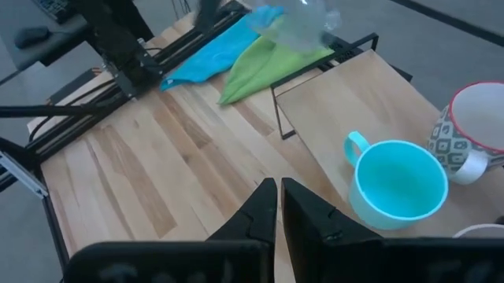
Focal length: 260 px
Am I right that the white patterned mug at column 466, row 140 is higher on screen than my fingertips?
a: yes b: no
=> a: yes
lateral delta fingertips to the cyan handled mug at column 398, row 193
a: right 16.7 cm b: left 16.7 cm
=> a: right 16.7 cm
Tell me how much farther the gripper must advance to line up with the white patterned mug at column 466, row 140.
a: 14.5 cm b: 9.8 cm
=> a: 14.5 cm
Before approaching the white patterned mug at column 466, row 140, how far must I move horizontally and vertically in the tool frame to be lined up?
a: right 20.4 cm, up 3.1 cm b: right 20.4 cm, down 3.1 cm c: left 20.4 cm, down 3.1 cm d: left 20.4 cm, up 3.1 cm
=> b: right 20.4 cm, down 3.1 cm
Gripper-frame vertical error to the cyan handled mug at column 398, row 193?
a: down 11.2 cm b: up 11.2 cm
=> a: down 11.2 cm
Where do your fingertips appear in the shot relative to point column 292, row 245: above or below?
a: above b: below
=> a: above
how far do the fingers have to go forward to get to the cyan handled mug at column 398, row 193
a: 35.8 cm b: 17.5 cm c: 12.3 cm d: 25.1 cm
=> b: 17.5 cm
